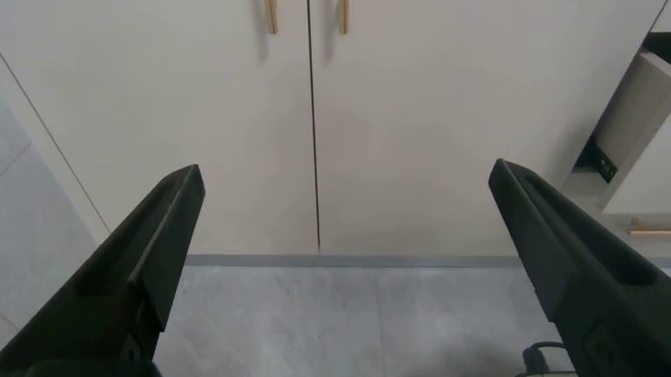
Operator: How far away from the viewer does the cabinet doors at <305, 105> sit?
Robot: Around 51.0 centimetres
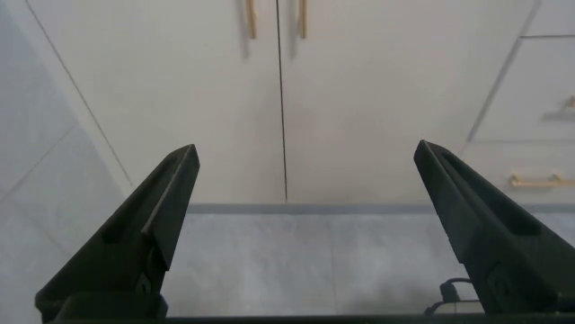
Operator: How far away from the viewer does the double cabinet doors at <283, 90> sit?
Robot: Around 53.9 centimetres
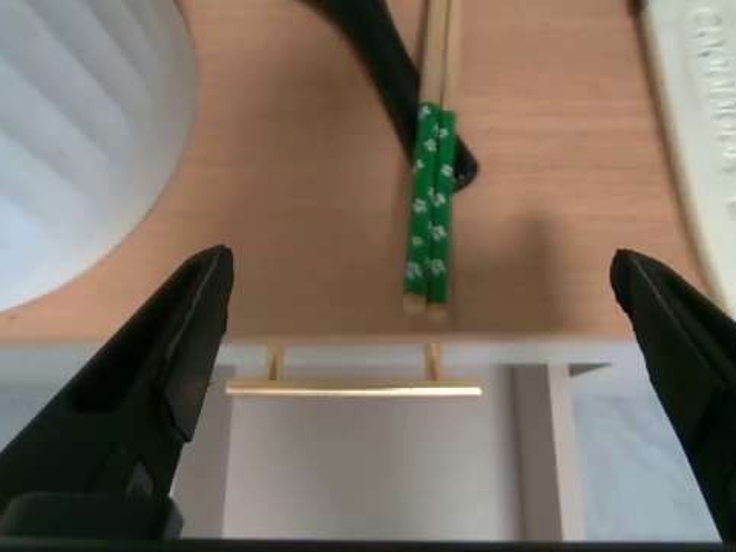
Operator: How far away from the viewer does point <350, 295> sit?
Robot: Around 17.7 centimetres
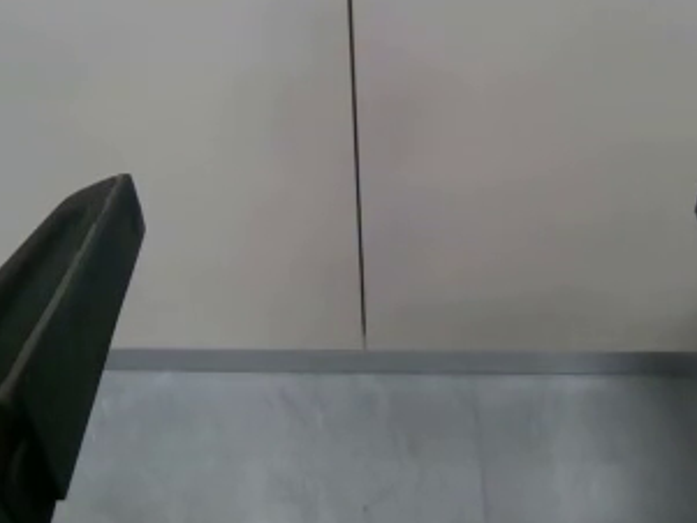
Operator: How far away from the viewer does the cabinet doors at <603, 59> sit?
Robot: Around 49.7 centimetres
